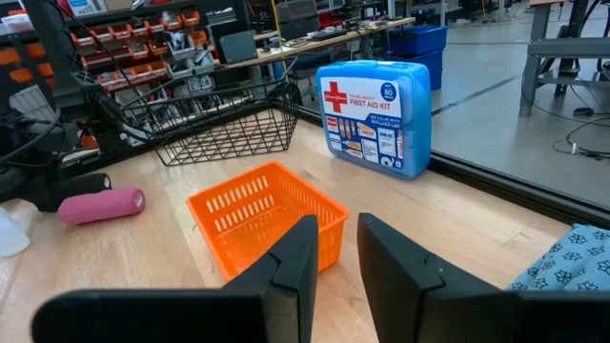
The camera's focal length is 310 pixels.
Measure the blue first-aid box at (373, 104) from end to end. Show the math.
Actual span: about 13.5 cm
Edge pixels: (373, 61), (373, 169)
Span in the image = 169 - 61 = 108 px
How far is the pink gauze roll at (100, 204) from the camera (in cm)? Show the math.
Actual span: about 3.9 cm
Edge pixels: (98, 192), (103, 220)
Span in the image = sqrt((103 - 98)^2 + (220 - 192)^2) = 28 px
Depth = focal length * actual span / span in the image = 310 * 3.9 / 28 = 43.2 cm
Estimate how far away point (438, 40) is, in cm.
308.0
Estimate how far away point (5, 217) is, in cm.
39.8
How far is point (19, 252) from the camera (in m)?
0.403
